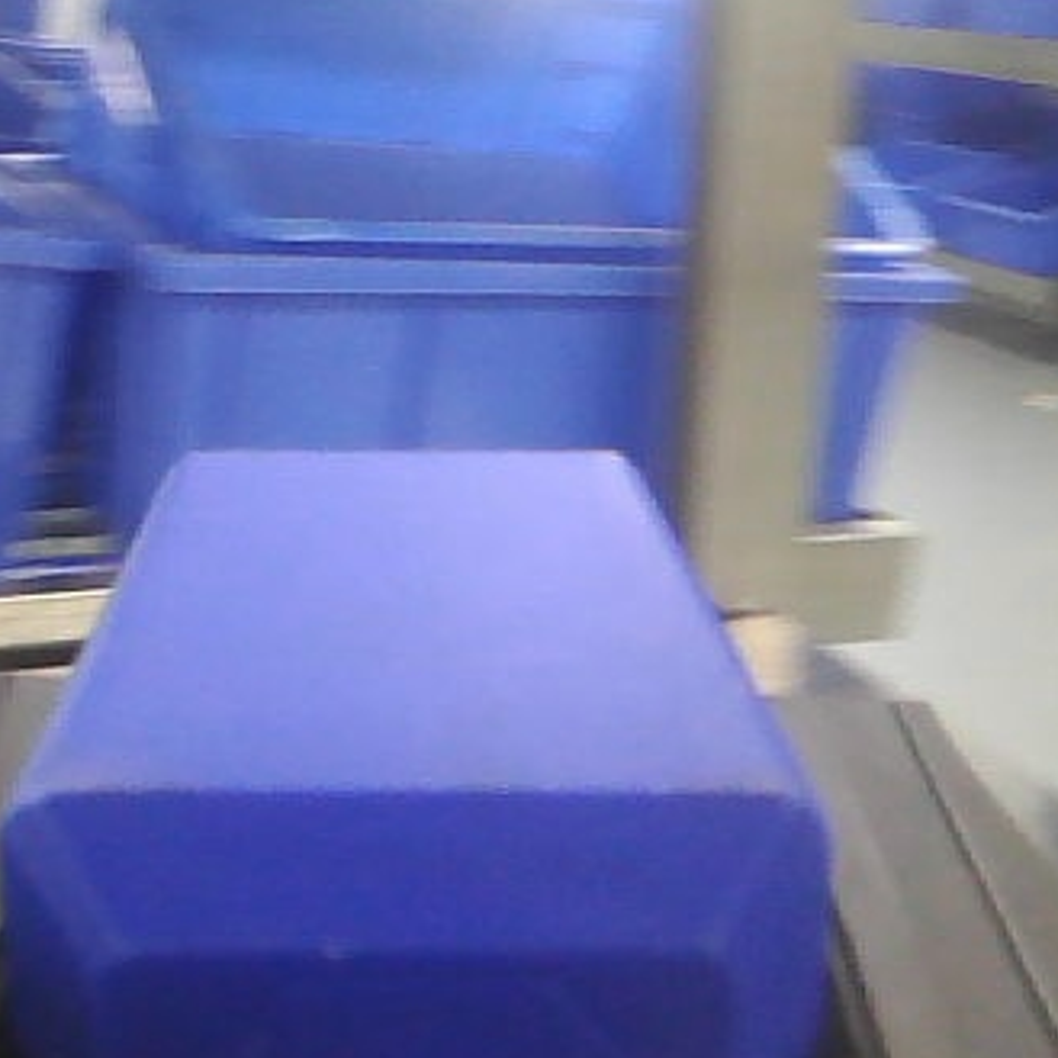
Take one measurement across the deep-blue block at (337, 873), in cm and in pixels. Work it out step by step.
True size: about 4.1 cm
Edges: (4, 873), (828, 873)
Size in pixels = 828 - 4 = 824 px
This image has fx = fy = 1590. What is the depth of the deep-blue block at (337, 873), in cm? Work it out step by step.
Depth = focal length * true size / size in pixels = 1590 * 4.1 / 824 = 7.9 cm
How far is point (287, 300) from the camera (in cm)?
74.8
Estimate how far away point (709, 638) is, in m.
0.095
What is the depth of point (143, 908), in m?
0.077
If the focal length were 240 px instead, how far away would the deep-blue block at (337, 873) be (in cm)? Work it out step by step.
Depth = focal length * true size / size in pixels = 240 * 4.1 / 824 = 1.2 cm
